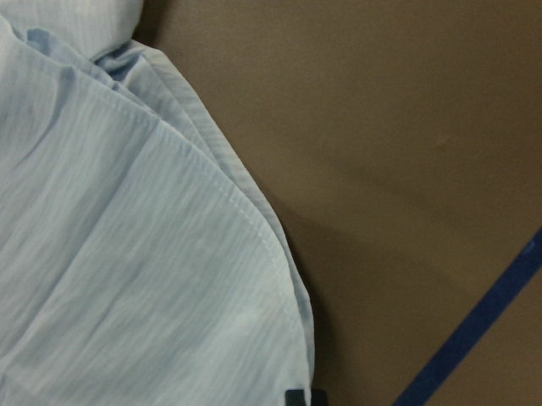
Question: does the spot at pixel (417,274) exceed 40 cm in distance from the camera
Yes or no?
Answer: No

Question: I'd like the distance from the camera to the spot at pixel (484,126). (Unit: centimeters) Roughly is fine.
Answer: 17 cm

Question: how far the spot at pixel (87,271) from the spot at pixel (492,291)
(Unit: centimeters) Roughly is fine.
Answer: 19 cm

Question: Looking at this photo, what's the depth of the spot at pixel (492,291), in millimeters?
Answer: 169 mm

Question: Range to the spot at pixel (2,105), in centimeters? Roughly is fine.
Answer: 22 cm

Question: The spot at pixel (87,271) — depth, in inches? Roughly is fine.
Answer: 8 in

